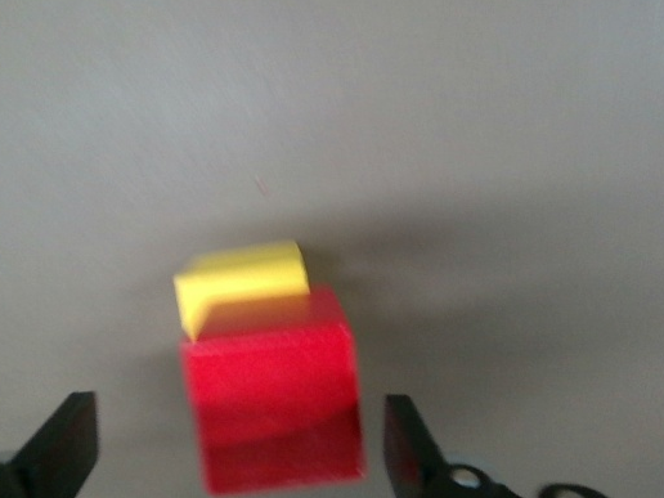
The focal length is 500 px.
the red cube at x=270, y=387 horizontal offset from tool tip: right: 1.0 cm
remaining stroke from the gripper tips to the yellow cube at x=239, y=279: 5.0 cm
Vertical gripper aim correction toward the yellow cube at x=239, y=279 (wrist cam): up
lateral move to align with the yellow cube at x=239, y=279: left: 0.4 cm
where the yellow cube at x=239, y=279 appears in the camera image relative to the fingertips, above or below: above
